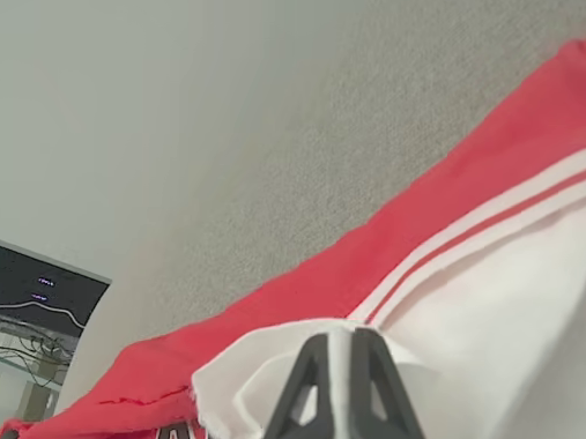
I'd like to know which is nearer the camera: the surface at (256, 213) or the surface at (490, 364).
the surface at (490, 364)
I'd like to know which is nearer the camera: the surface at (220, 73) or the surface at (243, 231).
the surface at (243, 231)
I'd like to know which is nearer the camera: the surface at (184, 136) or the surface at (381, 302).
the surface at (381, 302)
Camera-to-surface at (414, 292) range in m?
0.147 meters
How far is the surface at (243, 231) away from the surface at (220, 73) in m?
0.450 meters
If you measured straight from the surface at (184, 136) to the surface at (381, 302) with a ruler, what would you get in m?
0.758 meters
